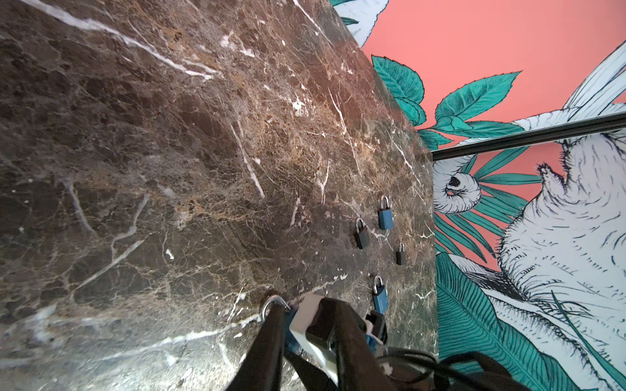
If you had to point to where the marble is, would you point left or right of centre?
left
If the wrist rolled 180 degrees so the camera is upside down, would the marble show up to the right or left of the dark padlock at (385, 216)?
right
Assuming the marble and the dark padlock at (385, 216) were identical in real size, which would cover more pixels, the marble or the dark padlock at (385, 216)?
the marble
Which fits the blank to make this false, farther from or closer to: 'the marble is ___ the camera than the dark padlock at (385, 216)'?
farther from
